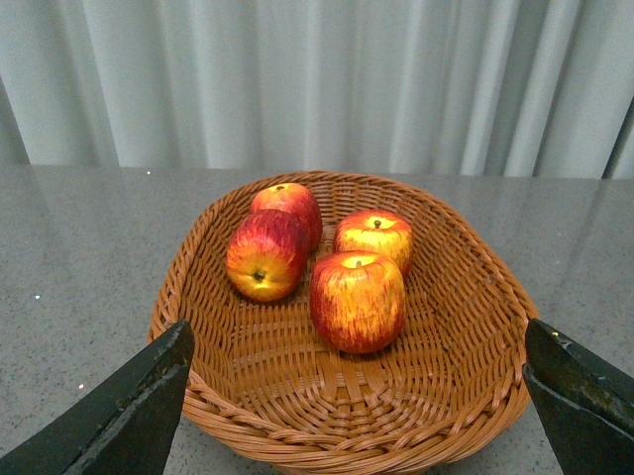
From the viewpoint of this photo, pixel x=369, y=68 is 60.9 cm away.
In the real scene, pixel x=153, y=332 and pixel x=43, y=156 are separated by 60.8 cm, point to point.
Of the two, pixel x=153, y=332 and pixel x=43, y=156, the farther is pixel x=43, y=156.
